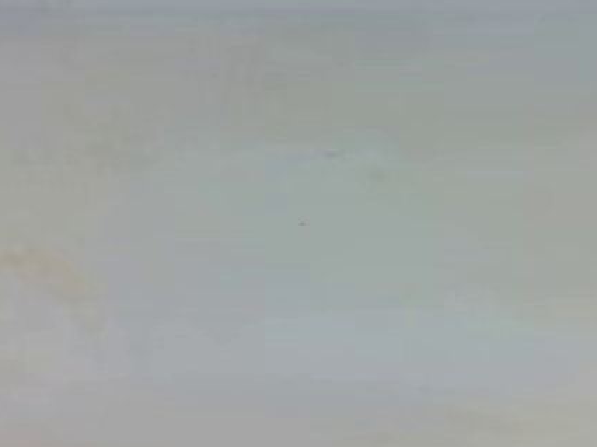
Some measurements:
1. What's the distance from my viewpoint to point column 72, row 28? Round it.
Approximately 21 inches.
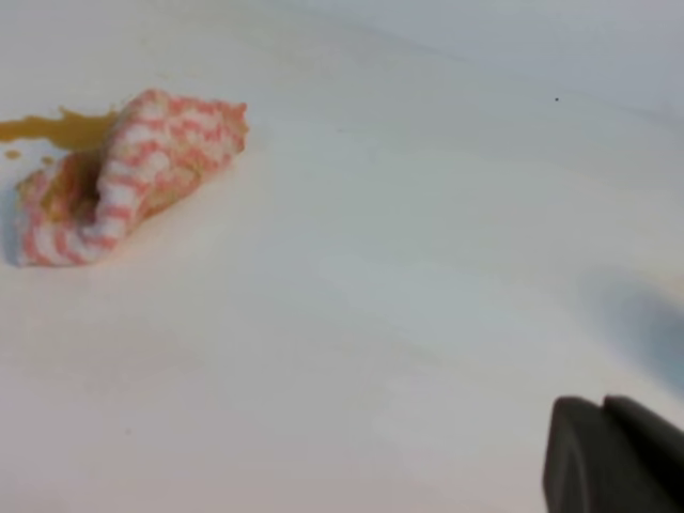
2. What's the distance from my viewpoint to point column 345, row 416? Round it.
Approximately 10 inches.
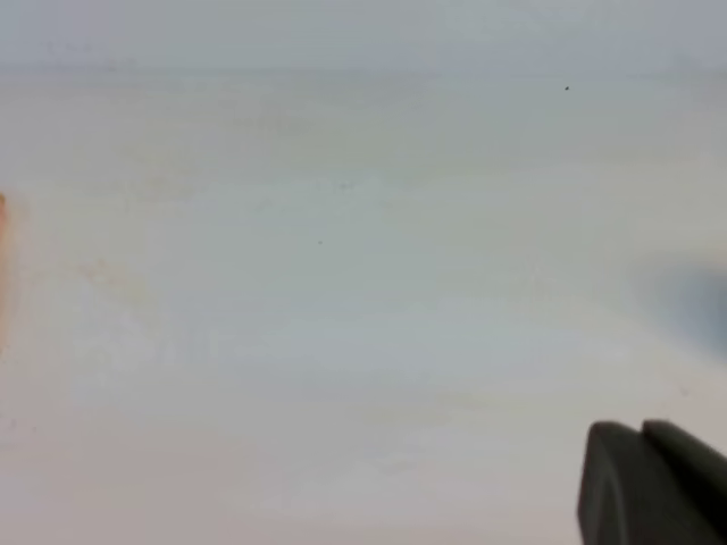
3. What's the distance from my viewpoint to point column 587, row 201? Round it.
Approximately 17 inches.
